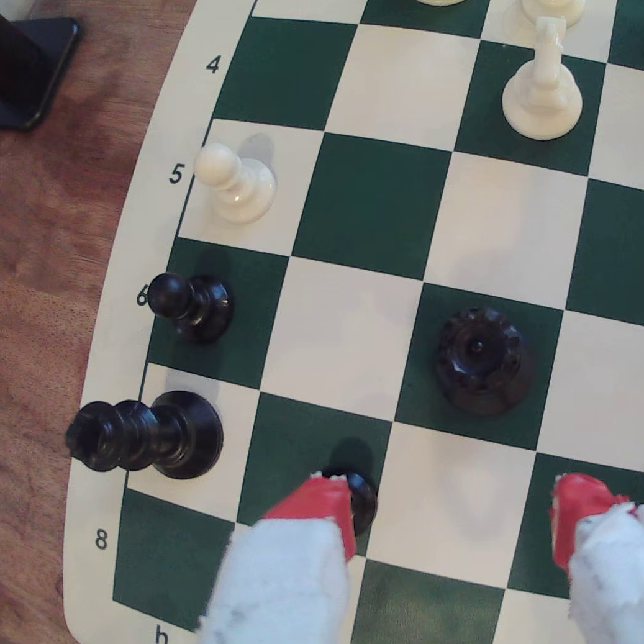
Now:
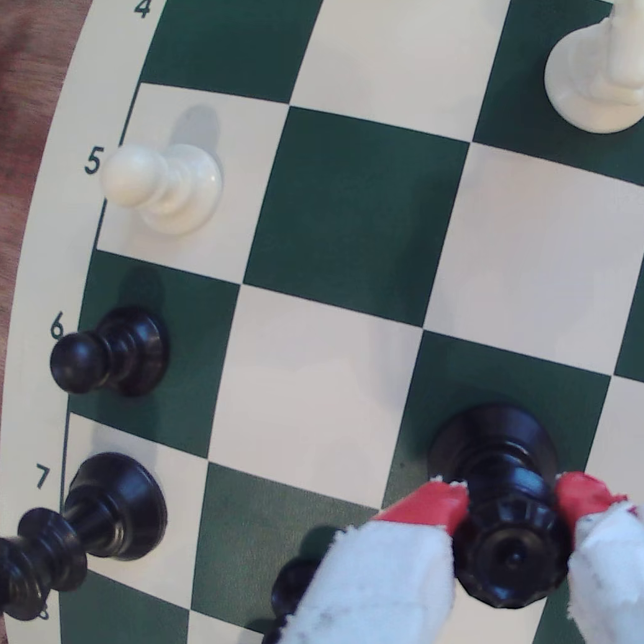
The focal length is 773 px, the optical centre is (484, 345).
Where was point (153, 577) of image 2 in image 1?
[205, 495]
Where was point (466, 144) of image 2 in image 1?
[449, 153]
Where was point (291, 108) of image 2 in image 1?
[326, 134]
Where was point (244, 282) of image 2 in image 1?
[292, 254]
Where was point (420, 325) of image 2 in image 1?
[421, 278]
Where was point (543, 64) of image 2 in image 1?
[500, 95]
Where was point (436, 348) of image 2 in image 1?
[433, 295]
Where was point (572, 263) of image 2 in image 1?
[529, 230]
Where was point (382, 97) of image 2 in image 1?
[390, 124]
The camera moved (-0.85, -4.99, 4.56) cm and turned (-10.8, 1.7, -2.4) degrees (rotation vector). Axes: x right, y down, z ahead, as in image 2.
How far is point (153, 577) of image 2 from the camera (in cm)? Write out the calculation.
In image 1: (205, 495)
Lens distortion: too large to triangulate
Depth by eye ≈ 14.7 cm
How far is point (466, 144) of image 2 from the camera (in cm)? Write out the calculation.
In image 1: (449, 153)
Lens distortion: too large to triangulate
Depth by eye ≈ 13.9 cm
